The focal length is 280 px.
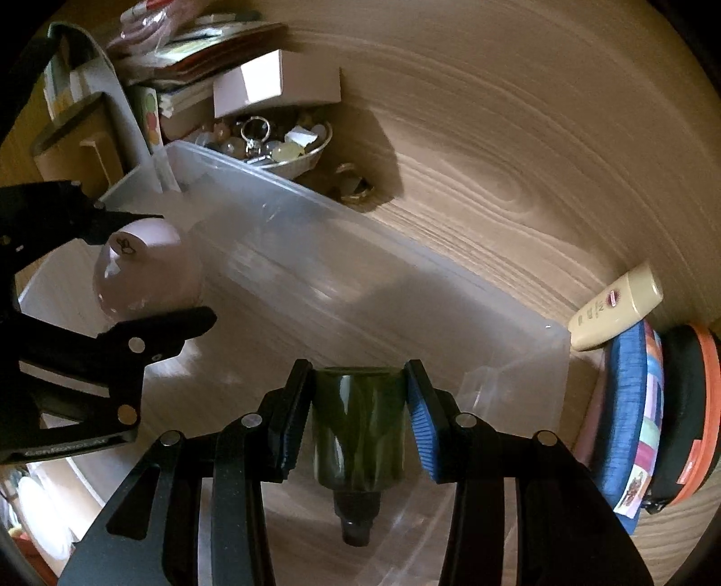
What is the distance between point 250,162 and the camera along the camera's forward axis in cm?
15.4

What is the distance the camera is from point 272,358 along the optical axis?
0.150 meters

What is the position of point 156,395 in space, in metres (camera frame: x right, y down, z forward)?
(-0.117, 0.056, 0.126)

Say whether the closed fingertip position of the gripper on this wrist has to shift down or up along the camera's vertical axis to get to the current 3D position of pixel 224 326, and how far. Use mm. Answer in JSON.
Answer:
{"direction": "up", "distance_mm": 20}

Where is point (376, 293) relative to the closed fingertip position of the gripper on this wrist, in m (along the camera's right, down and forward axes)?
(0.012, -0.040, 0.048)

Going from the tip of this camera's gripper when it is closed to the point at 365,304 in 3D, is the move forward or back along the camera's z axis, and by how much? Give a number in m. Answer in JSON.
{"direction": "forward", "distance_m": 0.045}

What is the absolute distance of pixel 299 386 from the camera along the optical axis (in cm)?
9.5

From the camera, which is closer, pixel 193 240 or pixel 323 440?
pixel 323 440

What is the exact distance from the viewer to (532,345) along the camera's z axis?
0.113 metres

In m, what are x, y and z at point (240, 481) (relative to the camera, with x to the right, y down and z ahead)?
(-0.027, 0.042, 0.051)

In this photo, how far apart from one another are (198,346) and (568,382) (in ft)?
0.887

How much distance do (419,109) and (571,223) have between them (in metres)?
0.141

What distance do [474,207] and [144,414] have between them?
27.3 cm

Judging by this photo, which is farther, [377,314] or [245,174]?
[377,314]

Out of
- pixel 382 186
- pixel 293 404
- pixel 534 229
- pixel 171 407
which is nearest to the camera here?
pixel 293 404

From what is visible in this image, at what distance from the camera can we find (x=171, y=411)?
4.88 inches

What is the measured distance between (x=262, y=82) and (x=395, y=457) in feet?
0.682

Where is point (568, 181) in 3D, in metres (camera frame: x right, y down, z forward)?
(0.148, -0.082, 0.139)

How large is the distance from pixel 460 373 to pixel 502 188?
137 mm

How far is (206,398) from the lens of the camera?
132 millimetres

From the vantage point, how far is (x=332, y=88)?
162 millimetres

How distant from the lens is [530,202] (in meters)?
0.170

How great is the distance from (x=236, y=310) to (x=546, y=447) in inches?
6.64

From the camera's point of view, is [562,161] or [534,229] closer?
[562,161]

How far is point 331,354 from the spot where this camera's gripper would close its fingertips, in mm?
32

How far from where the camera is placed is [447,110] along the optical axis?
0.499ft

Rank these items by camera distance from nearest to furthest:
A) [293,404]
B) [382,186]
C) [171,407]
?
[293,404]
[171,407]
[382,186]
